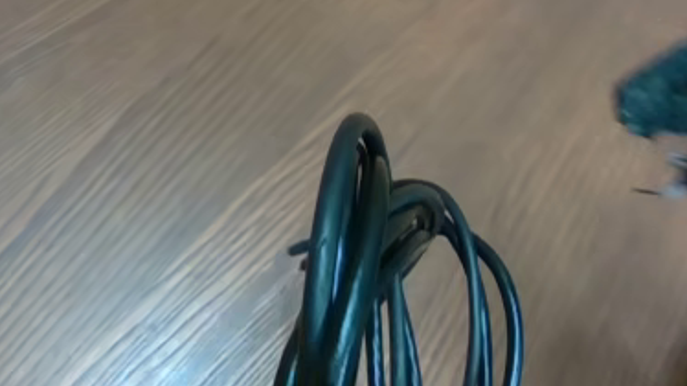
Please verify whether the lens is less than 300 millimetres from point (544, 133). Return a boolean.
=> False
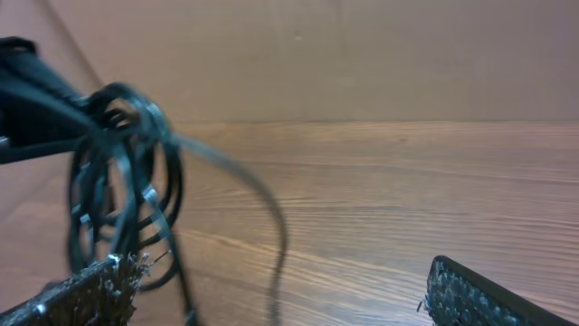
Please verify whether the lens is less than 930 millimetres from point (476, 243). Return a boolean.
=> True
